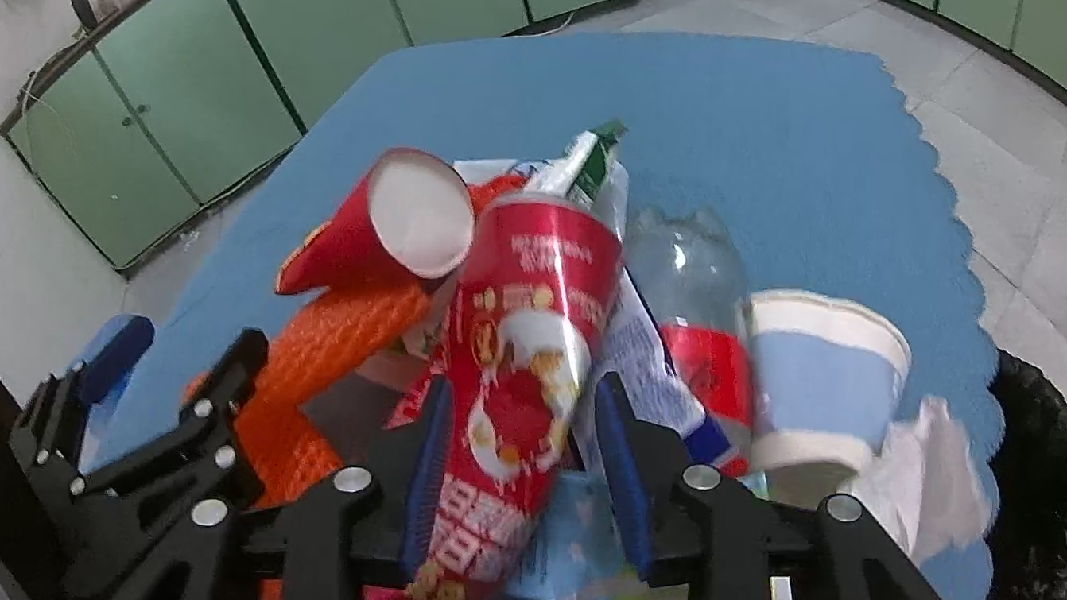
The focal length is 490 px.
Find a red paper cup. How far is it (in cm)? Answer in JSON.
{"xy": [405, 223], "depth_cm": 19.7}
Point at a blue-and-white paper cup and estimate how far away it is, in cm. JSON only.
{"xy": [833, 363], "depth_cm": 15.4}
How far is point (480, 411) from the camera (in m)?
0.131
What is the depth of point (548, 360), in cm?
13.2
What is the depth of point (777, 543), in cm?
6.2
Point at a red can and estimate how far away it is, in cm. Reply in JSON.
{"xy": [537, 284], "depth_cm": 14.1}
